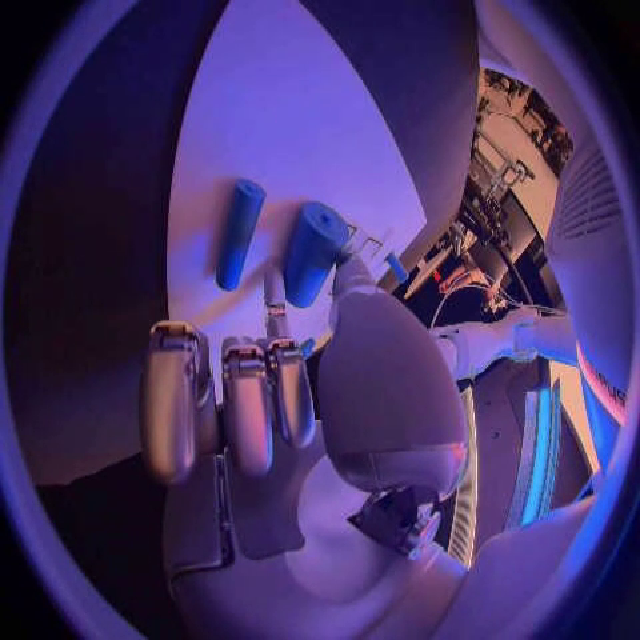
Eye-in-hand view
Relative to the camera, the surface at column 314, row 224 sits at a depth of 104 mm.
The camera sees the surface at column 207, row 295 at a depth of 108 mm.
The surface at column 252, row 147 has a depth from the camera of 64 mm.
